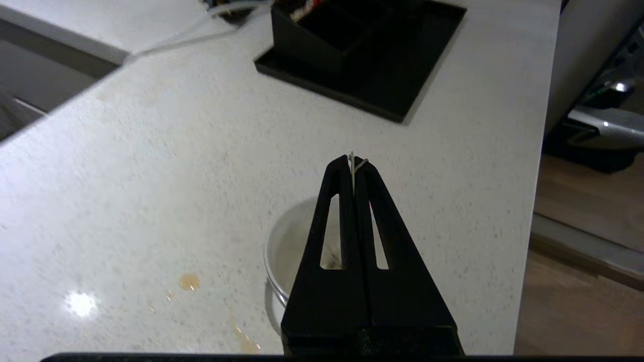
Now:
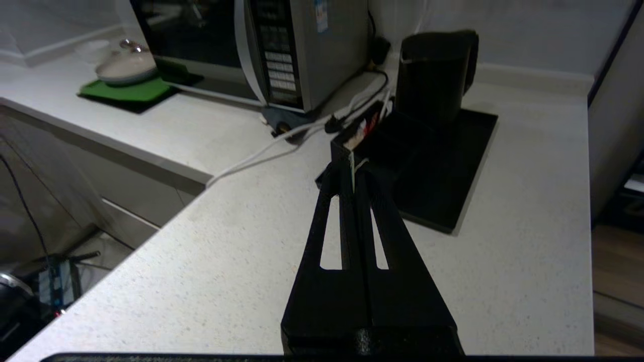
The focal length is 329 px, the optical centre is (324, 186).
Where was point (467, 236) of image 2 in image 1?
[418, 127]
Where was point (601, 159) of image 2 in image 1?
[561, 75]
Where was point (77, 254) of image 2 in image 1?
out of view
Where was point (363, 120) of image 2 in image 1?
out of view
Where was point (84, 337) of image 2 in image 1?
out of view
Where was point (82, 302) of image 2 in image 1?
out of view
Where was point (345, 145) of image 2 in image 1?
[291, 15]
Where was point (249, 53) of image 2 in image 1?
out of view
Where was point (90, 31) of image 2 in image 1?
out of view
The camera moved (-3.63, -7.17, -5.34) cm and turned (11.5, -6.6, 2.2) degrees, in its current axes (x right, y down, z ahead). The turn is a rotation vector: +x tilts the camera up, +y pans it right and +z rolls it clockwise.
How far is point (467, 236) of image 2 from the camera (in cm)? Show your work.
Match in image 1: (418, 127)
Lens distortion: small
With the camera's turn undone = (418, 127) rotated by (-11.5, 6.6, -2.2) degrees = (458, 188)
Shift in y = 188 − 236 = -48 px
Pixels from centre = 188 − 186 = 2 px
Depth = (focal length × move down − pixels from centre × move ahead) ÷ shift = (329 × (-7.17) − 2 × (-5.34)) ÷ (-48) = (-2358.93 − (-10.68)) ÷ (-48) = -2348.25 ÷ (-48) = 48.9 cm
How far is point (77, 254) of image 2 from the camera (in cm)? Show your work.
Match in image 1: out of view, so can't triangulate
Depth by eye ≈ 158.2 cm
